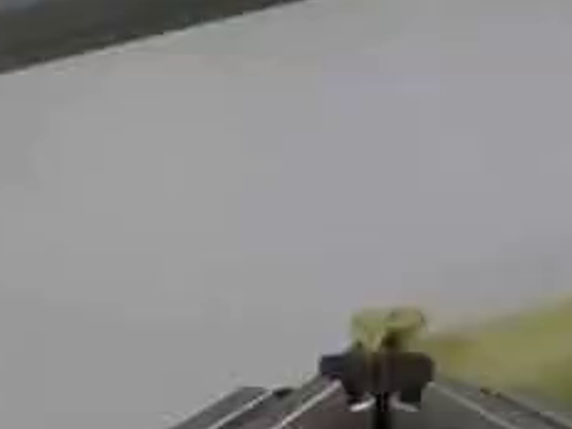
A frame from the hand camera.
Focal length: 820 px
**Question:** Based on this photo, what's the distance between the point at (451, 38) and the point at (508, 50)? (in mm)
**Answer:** 38 millimetres

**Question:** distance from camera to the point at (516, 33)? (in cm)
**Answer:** 48 centimetres

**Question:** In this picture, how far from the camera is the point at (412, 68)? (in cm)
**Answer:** 46 centimetres

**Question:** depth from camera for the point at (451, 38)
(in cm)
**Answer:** 48 centimetres

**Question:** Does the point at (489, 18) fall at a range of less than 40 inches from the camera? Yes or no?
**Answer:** Yes

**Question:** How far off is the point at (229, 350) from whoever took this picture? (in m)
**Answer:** 0.30 metres

